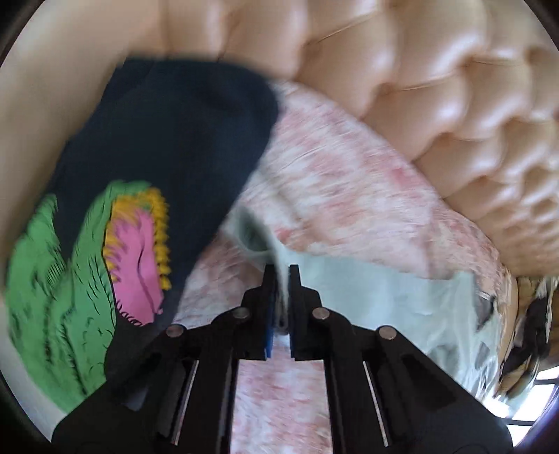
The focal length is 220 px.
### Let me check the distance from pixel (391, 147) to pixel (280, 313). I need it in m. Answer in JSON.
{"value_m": 0.346}

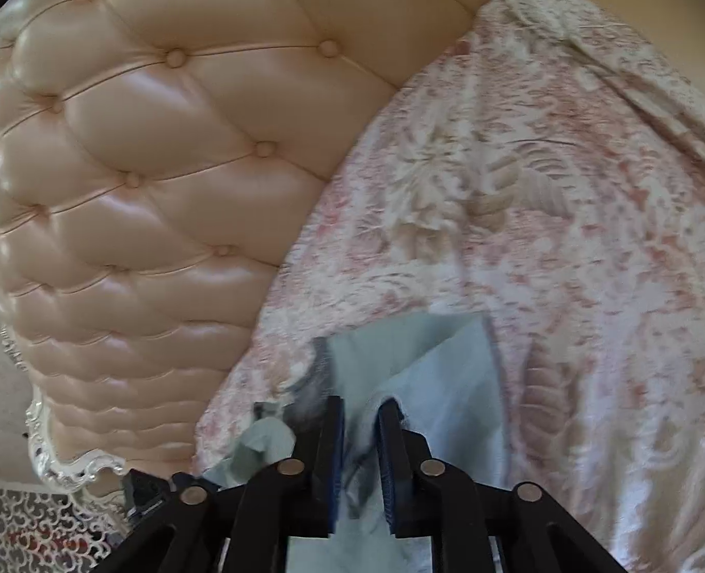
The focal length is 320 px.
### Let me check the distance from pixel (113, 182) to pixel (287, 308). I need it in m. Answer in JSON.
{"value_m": 0.251}

